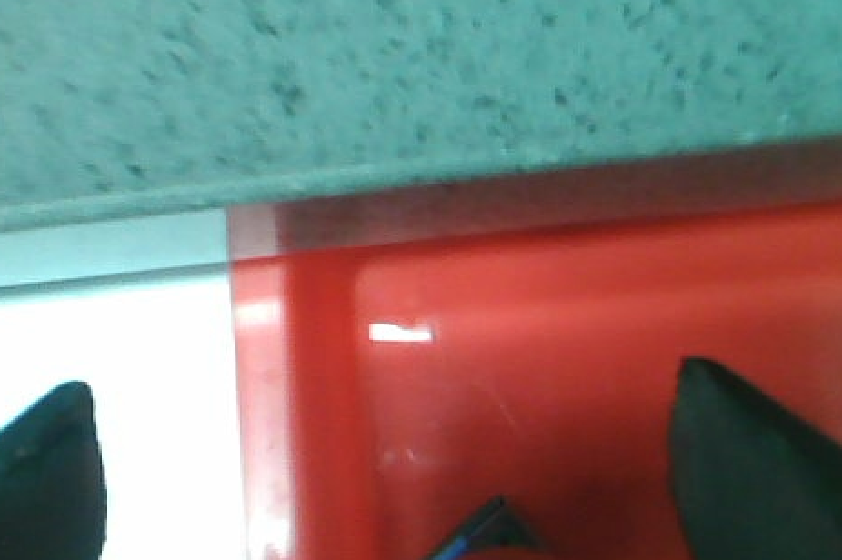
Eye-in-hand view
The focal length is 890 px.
Operator: Distance of the glossy red tray located at <422, 380> from the gripper fingertips? No need to be exact. Say it as you would aloud.
Robot: Four inches.
